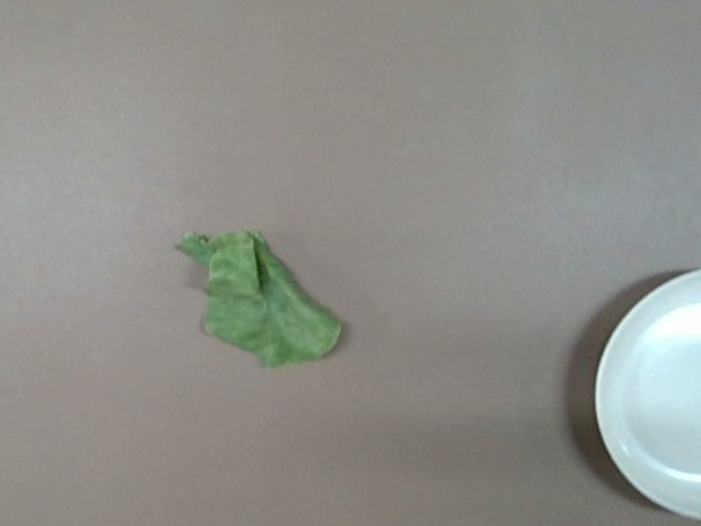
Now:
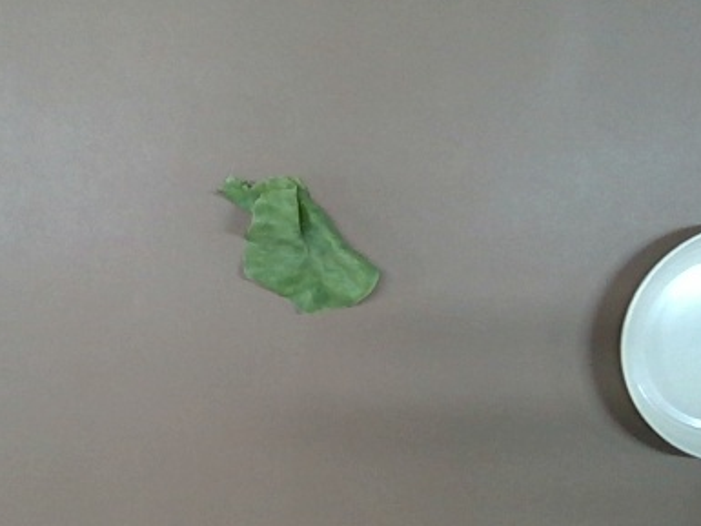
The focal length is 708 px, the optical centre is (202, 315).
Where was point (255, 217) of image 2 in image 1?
[213, 272]
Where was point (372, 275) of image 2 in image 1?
[333, 329]
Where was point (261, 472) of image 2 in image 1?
out of view
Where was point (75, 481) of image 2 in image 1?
out of view
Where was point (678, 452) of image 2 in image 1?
[659, 507]
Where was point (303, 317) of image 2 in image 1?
[266, 372]
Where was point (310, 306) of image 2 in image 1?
[273, 361]
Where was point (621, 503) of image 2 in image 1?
out of view
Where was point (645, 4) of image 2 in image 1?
[605, 48]
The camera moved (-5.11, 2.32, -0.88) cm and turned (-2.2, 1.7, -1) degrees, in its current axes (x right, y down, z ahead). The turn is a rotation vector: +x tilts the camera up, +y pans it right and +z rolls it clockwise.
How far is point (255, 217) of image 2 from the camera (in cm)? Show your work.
In image 1: (213, 272)
Lens distortion: small
Corrected for the turn = (213, 272) rotated by (2.2, -1.7, 1) degrees = (193, 245)
Parallax in x = 193 - 255 = -62 px
Pixels from centre = 193 - 202 = -9 px
Depth = (focal length * move right - pixels from centre * move ahead) / parallax = (708 * (-5.11) - (-9) * (-0.88)) / (-62) = (-3617.88 - 7.92) / (-62) = -3625.8 / (-62) = 58.5 cm
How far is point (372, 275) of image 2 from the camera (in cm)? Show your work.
In image 1: (333, 329)
Lens distortion: small
Corrected for the turn = (333, 329) rotated by (2.2, -1.7, 1) degrees = (311, 304)
Parallax in x = 311 - 372 = -61 px
Pixels from centre = 311 - 202 = 109 px
Depth = (focal length * move right - pixels from centre * move ahead) / parallax = (708 * (-5.11) - 109 * (-0.88)) / (-61) = (-3617.88 - (-95.92)) / (-61) = -3521.96 / (-61) = 57.7 cm
